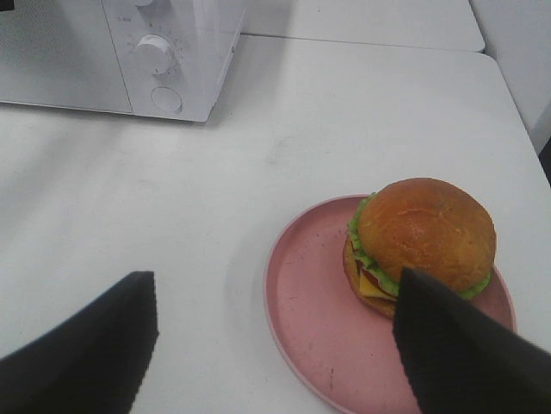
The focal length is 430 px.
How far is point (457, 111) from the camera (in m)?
0.583
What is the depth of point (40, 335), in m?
0.366
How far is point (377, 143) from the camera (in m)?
0.535
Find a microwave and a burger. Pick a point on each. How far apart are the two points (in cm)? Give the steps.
Microwave: pixel (144, 58), depth ≈ 45.2 cm
Burger: pixel (422, 223), depth ≈ 31.9 cm
Offset in the image plane ≈ 29.4 cm
Depth offset = 45.2 - 31.9 = 13.3 cm
Distance = √(offset in the image plane² + depth offset²) = √(29.4² + 13.3²) = 32.3 cm
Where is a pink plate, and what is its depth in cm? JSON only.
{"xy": [336, 342], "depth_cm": 36.1}
